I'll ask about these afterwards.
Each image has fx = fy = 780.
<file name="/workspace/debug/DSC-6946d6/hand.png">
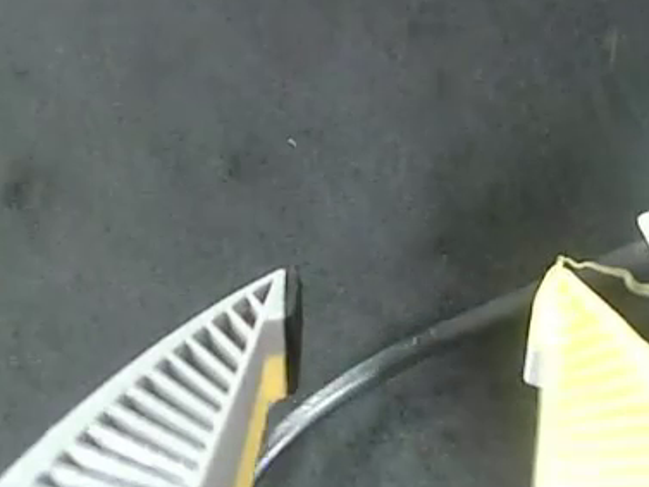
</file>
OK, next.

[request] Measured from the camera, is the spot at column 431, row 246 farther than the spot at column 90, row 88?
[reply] No
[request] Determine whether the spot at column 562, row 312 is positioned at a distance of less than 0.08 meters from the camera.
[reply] No
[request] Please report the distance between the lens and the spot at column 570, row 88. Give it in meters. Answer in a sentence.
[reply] From where the picture was taken, the spot at column 570, row 88 is about 0.159 meters away.
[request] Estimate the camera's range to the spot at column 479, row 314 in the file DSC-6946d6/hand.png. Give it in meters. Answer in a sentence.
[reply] The camera is separated from the spot at column 479, row 314 in the file DSC-6946d6/hand.png by 0.165 meters.
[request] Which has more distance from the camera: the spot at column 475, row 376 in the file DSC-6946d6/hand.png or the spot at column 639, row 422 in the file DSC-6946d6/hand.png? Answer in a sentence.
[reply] Of the spot at column 639, row 422 in the file DSC-6946d6/hand.png and the spot at column 475, row 376 in the file DSC-6946d6/hand.png, the one with the larger depth is the spot at column 475, row 376 in the file DSC-6946d6/hand.png.
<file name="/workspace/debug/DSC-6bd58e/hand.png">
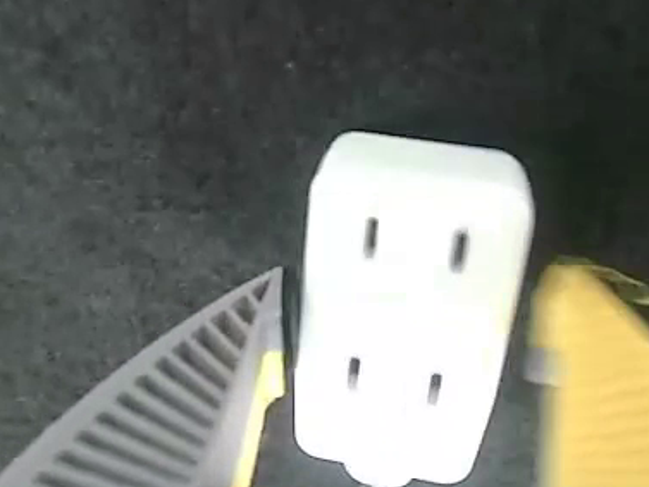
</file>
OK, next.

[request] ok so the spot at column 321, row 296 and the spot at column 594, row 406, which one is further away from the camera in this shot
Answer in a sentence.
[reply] Checking the spot at column 321, row 296 against the spot at column 594, row 406, the farther from the camera turns out to be the spot at column 321, row 296.
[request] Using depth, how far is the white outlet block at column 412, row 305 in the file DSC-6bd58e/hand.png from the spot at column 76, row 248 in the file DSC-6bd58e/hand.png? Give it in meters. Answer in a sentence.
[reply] As the crow flies, the white outlet block at column 412, row 305 in the file DSC-6bd58e/hand.png to the spot at column 76, row 248 in the file DSC-6bd58e/hand.png is 0.080 meters.
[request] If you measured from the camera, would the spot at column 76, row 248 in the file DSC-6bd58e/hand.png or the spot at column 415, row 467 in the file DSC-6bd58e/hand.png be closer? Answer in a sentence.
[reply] Between the spot at column 76, row 248 in the file DSC-6bd58e/hand.png and the spot at column 415, row 467 in the file DSC-6bd58e/hand.png, the one closer to the camera is the spot at column 415, row 467 in the file DSC-6bd58e/hand.png.
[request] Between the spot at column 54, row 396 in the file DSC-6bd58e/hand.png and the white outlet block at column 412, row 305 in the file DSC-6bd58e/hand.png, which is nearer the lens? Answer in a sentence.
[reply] Of the spot at column 54, row 396 in the file DSC-6bd58e/hand.png and the white outlet block at column 412, row 305 in the file DSC-6bd58e/hand.png, the one nearer the lens is the white outlet block at column 412, row 305 in the file DSC-6bd58e/hand.png.
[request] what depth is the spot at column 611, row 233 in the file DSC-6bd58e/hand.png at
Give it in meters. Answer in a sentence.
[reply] Seen from the camera, the spot at column 611, row 233 in the file DSC-6bd58e/hand.png lies at a depth of 0.136 meters.
